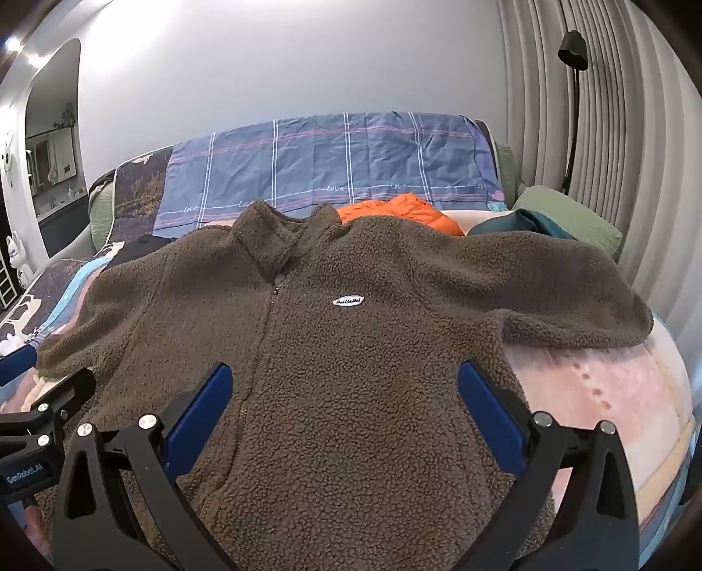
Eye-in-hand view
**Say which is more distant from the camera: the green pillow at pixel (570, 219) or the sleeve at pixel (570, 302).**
the green pillow

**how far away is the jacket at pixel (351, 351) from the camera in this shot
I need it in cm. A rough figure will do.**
29 centimeters

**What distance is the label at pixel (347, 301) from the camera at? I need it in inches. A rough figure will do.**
14 inches

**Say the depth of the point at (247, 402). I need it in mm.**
236 millimeters

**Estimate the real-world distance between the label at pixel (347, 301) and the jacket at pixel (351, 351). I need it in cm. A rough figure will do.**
9 centimeters

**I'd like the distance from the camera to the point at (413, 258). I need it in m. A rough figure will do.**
0.36 meters

